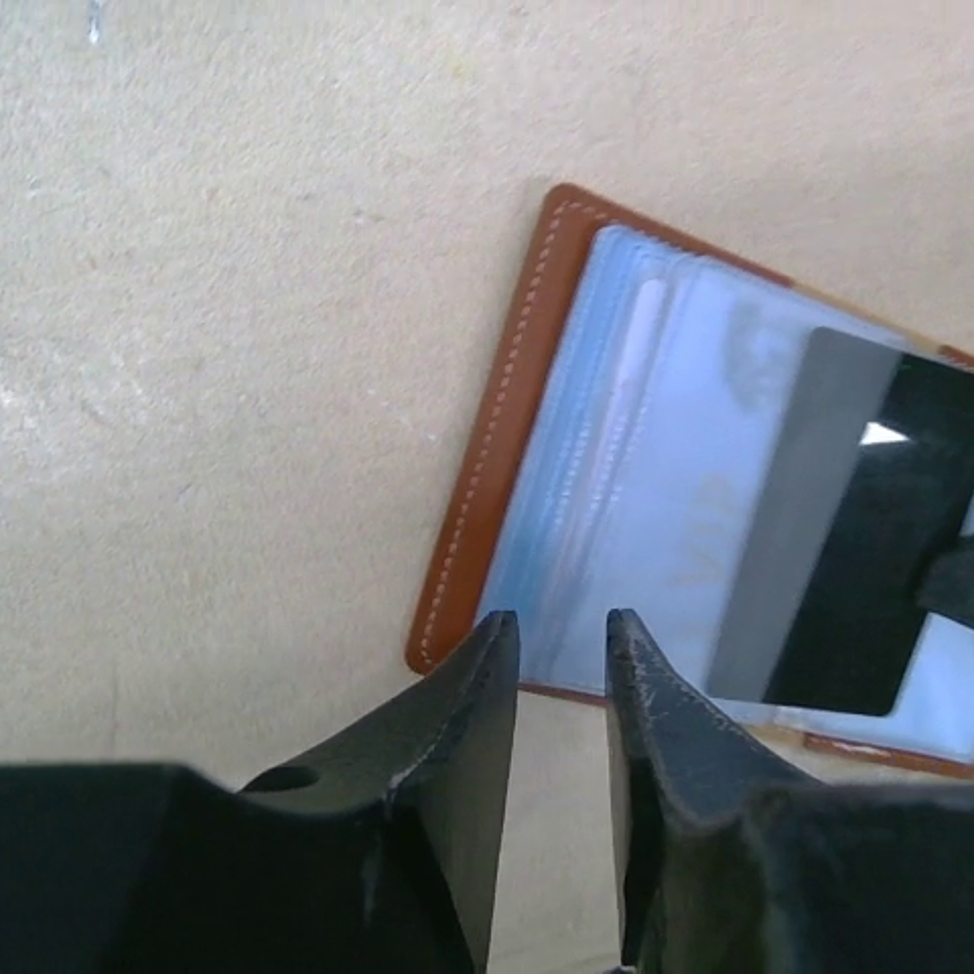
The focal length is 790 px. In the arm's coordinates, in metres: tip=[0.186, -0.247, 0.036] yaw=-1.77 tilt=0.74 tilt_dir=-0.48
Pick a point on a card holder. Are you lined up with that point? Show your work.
Card holder: pixel (605, 457)
Going straight down, the gripper lands at: (545, 604)
Error right in the image ~ 0.012 m
Error up in the image ~ 0.031 m
Image right, in the arm's axes = (cos(yaw), sin(yaw)) = (cos(-1.77), sin(-1.77)) = (-0.198, -0.980)
Image up, in the arm's axes = (-sin(yaw), cos(yaw)) = (0.980, -0.198)
Move = error right * image right + error up * image up = 0.012 * (-0.198, -0.980) + 0.031 * (0.980, -0.198) = (0.028, -0.018) m
Target = tip + move = (0.186, -0.247) + (0.028, -0.018) = (0.214, -0.265) m
Distance to move = sqrt(0.028**2 + (-0.018)**2) = 0.033 m
Lined up (within 0.02 m)? 0.033 >= 0.02, so no
